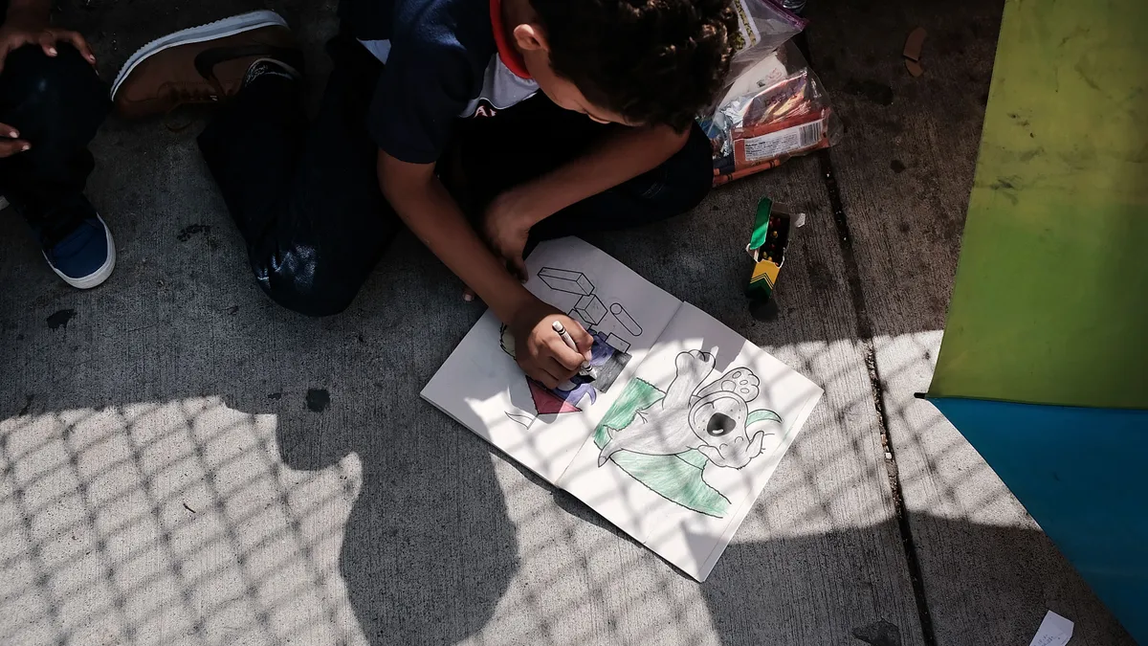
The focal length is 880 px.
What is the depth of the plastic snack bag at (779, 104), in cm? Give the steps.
Opposite edges: (705, 133), (825, 90)
Real size: about 24.6 cm
Size in the image = sqrt((825 - 705)^2 + (133 - 90)^2) = 127 px
Depth = focal length * real size / size in the image = 880 * 24.6 / 127 = 170.5 cm
